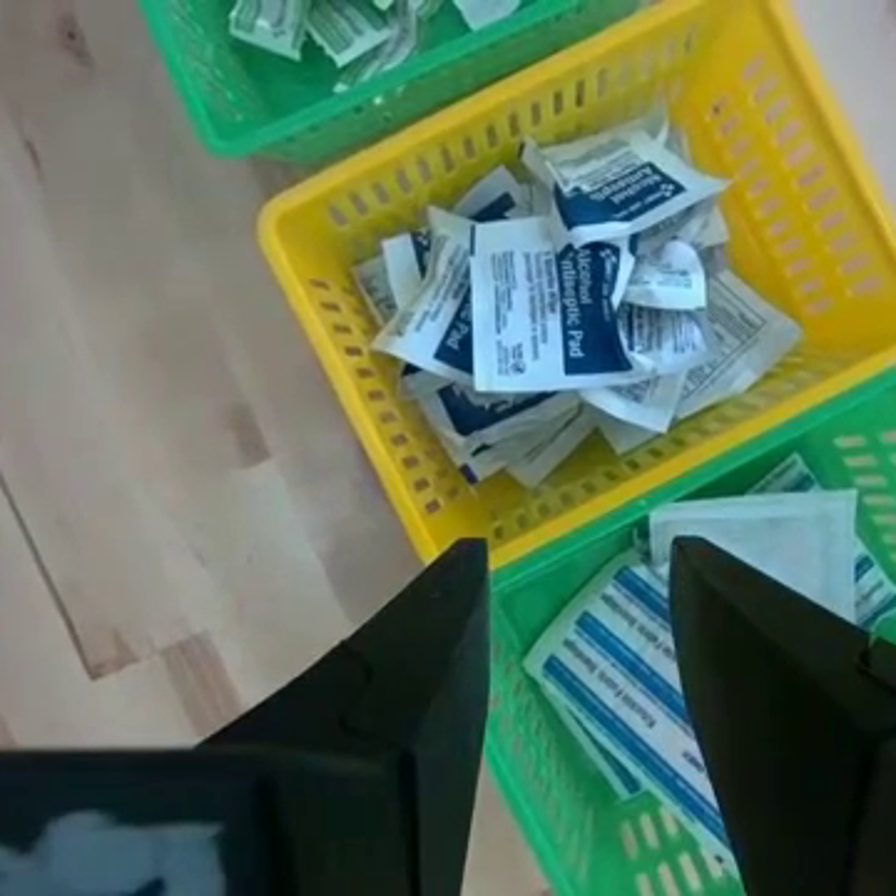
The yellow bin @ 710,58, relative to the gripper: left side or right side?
Pretty sure it's right.
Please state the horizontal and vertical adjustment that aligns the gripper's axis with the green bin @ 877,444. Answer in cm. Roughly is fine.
The in-plane displacement from the gripper axis to the green bin @ 877,444 amounts to 10 centimetres right and 3 centimetres down.
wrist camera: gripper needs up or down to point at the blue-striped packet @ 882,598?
Head down to aim at the blue-striped packet @ 882,598.
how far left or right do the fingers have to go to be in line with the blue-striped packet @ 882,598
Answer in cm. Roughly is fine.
About 11 centimetres right, I think.
